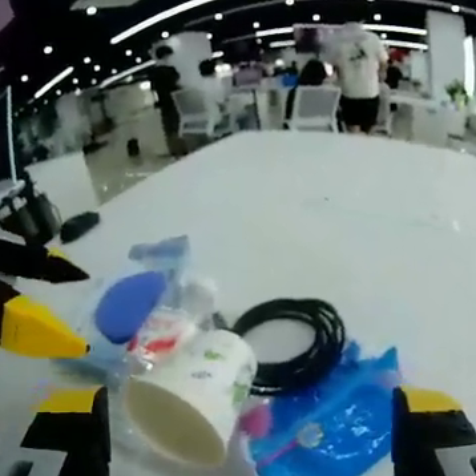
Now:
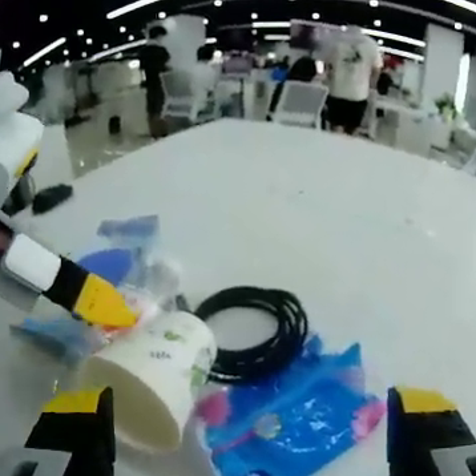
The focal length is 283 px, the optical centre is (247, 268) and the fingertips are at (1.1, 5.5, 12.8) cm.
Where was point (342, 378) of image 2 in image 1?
[380, 382]
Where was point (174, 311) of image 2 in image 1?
[212, 330]
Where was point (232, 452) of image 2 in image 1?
[276, 463]
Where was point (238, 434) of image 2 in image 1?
[282, 444]
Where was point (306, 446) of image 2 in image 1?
[348, 451]
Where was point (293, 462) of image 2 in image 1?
[336, 468]
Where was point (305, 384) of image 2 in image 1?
[344, 391]
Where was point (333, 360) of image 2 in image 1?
[370, 365]
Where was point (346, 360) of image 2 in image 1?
[383, 365]
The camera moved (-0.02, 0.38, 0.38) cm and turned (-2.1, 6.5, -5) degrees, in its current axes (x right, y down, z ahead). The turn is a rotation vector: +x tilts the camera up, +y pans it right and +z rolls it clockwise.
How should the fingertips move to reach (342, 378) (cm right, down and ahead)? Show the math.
In image 1: (380, 382)
Lens distortion: too large to triangulate
Estimated depth ≈ 18.3 cm
Right of the camera ≈ 6.7 cm
Down from the camera ≈ 7.9 cm
Offset = (right, down, depth) - fingertips = (6.7, 7.9, 18.3) - (1.1, 5.5, 12.8) = (5.6, 2.4, 5.5) cm
Is that point where the fingertips would close? no
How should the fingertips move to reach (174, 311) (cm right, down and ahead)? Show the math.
In image 1: (212, 330)
Lens distortion: small
With the camera's turn undone = (212, 330) rotated by (2.1, -6.5, 5) degrees = (174, 316)
Parallax in y = 316 - 311 = 5 px, too small to triangulate
Estimated depth ≈ 25.1 cm
Right of the camera ≈ -6.7 cm
Down from the camera ≈ 3.9 cm
Offset = (right, down, depth) - fingertips = (-6.7, 3.9, 25.1) - (1.1, 5.5, 12.8) = (-7.8, -1.6, 12.3) cm
Is that point where the fingertips would close? no
